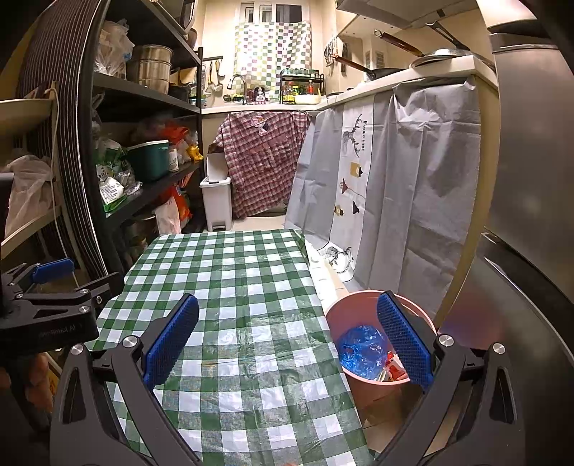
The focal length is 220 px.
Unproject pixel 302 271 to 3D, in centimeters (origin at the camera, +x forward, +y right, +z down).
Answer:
(48.3, 3.5, 8.1)

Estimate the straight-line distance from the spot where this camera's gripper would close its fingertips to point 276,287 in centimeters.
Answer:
31.8

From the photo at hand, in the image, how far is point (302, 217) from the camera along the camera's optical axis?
1.304m

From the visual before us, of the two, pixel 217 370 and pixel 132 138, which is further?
pixel 132 138

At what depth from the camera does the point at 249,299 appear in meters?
0.404

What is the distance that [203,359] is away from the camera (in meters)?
0.273

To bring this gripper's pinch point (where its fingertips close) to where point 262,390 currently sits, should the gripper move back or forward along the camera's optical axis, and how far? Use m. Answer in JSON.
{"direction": "forward", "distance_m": 0.106}

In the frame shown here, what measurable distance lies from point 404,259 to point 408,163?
247mm

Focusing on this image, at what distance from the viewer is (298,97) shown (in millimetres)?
1384

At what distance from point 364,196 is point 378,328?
1.656 feet

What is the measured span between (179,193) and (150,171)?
408 millimetres

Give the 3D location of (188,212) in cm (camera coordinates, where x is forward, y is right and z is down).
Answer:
(118.8, -57.1, -12.9)

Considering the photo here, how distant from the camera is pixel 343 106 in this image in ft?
2.971

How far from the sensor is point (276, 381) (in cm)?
24.9

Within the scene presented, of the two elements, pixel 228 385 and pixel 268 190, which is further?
pixel 268 190

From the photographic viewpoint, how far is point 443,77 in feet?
0.965

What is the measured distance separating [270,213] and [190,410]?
147.9 centimetres

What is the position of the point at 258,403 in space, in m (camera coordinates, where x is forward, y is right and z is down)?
(0.216, -0.035, 0.213)

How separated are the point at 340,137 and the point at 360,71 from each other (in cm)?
89.5

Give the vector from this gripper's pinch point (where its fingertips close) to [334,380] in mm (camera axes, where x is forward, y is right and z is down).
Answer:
(118, 64, 162)

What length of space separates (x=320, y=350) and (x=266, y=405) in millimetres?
120

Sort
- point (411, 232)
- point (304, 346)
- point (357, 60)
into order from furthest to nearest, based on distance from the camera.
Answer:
1. point (357, 60)
2. point (411, 232)
3. point (304, 346)

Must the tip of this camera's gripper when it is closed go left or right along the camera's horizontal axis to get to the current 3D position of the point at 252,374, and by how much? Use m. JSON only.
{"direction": "left", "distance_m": 0.049}

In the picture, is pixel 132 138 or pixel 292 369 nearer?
pixel 292 369

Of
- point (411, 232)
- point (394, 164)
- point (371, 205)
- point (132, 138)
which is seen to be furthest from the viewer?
point (132, 138)

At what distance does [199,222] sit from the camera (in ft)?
4.301

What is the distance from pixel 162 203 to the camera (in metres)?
0.881
